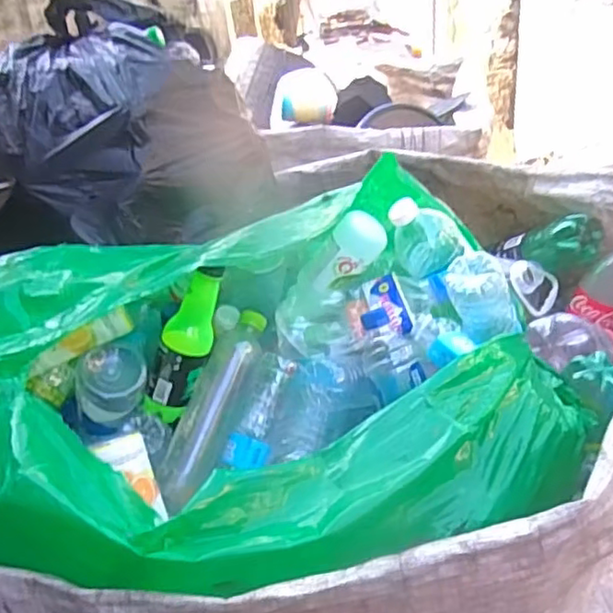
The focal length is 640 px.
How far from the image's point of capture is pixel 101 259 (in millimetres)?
749

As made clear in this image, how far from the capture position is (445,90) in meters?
1.817

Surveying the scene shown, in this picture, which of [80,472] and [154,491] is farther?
[154,491]

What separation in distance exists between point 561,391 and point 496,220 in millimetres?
516

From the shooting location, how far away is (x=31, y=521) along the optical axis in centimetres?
50.5

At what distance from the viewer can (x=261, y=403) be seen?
0.720 m

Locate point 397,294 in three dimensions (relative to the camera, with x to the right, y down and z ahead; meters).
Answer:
(0.104, -0.013, 0.728)

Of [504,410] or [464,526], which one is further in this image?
[504,410]

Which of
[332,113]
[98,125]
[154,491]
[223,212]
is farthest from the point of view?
[332,113]

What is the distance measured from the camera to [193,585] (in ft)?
1.755

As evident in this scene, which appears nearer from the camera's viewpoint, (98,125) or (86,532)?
(86,532)

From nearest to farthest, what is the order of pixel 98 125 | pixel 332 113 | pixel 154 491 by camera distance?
pixel 154 491 → pixel 98 125 → pixel 332 113

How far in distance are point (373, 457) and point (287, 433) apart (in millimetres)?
161

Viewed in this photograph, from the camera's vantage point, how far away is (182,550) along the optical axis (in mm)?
497

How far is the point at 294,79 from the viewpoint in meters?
1.771

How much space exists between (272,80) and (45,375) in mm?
1410

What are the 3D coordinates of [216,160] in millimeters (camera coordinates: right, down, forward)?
(-133, -217, 966)

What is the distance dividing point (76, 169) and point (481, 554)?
708 mm

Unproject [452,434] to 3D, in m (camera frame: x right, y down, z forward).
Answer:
(0.136, 0.120, 0.584)

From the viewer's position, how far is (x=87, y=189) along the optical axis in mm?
879

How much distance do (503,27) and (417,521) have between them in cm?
210.0

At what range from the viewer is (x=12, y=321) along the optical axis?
2.140 feet

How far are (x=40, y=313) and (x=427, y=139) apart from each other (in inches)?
36.95
